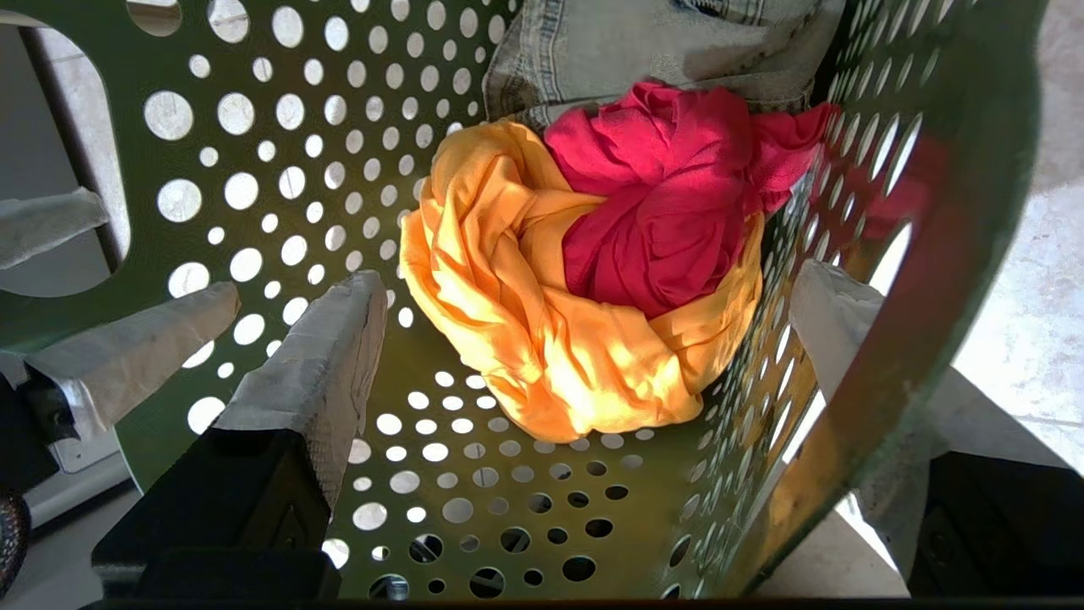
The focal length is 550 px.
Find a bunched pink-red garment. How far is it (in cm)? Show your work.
Location: (669, 203)
Edge pixels: (659, 315), (695, 91)
Size in pixels = sqrt((695 - 659)^2 + (315 - 91)^2) = 227 px
True size ≈ 12.5 cm
Distance = focal length * true size / size in pixels = 550 * 12.5 / 227 = 30.3 cm
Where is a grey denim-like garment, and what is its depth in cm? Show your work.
Location: (610, 42)
Edge pixels: (490, 64), (817, 64)
Size in pixels = 817 - 490 = 327 px
True size ≈ 21.9 cm
Distance = focal length * true size / size in pixels = 550 * 21.9 / 327 = 36.8 cm
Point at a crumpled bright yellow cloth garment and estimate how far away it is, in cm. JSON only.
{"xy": [526, 339], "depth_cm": 33.3}
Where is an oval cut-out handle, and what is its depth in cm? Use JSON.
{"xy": [68, 169], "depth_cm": 76.7}
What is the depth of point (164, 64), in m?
0.229
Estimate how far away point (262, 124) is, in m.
0.277
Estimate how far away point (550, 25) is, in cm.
37.2
